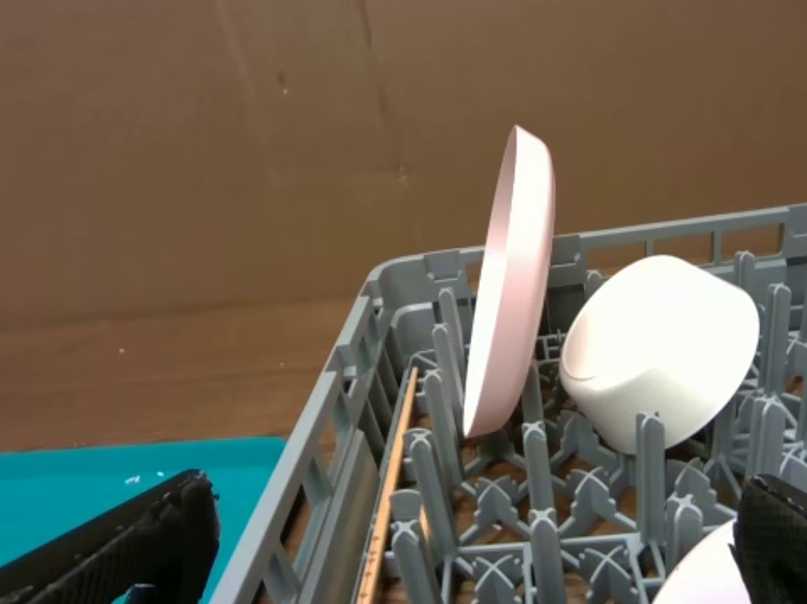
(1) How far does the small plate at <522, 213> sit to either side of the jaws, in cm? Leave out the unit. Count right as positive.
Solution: 2.0
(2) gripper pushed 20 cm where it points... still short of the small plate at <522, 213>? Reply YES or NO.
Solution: NO
